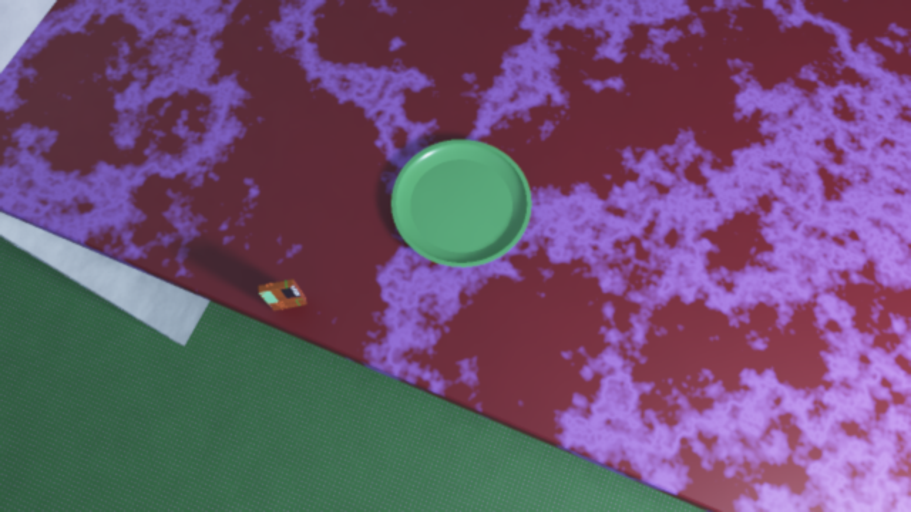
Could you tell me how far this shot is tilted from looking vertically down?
20°
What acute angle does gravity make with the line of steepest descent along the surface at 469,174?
90°
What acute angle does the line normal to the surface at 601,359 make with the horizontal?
90°
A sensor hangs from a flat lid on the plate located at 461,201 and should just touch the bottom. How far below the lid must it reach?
0.9 cm
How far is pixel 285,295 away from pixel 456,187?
21.4 cm
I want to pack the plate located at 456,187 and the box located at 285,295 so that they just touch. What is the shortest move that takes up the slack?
11.5 cm
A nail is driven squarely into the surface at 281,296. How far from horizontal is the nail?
1°
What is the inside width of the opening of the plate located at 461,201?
13.8 cm
